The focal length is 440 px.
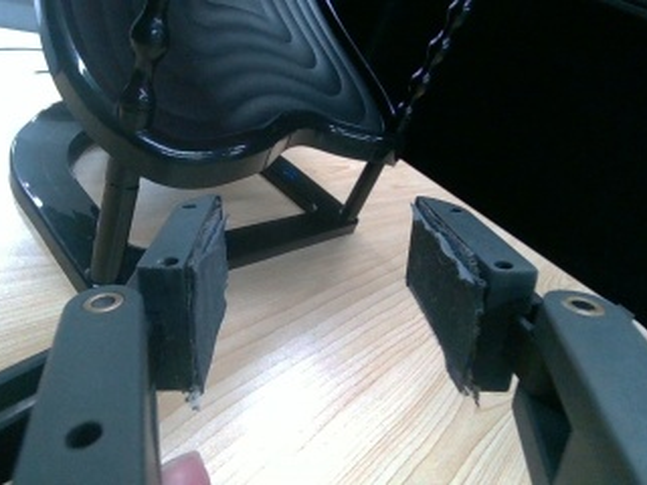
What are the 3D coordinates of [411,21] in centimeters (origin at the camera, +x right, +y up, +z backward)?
(24.6, 62.7, -126.0)

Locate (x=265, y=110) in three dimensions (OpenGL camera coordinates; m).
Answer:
(-0.036, 0.082, -0.268)

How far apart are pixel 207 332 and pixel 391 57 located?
137.0cm

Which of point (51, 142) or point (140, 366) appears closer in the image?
point (140, 366)

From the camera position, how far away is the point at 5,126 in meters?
0.331

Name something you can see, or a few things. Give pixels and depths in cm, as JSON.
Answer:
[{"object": "black shelf", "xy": [225, 69], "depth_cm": 26.7}]

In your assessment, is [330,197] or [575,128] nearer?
[330,197]

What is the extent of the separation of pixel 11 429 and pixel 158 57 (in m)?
0.156

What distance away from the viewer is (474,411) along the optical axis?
303mm

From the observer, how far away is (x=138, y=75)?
17.6cm

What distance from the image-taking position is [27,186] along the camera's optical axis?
0.894ft

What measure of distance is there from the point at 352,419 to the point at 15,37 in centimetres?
238.5

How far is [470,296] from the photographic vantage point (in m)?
0.086

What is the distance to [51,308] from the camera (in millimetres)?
223

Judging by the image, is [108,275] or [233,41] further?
[233,41]

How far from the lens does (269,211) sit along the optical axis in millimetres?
400

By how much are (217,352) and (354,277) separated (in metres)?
0.156

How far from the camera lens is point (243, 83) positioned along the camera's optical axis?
0.892ft
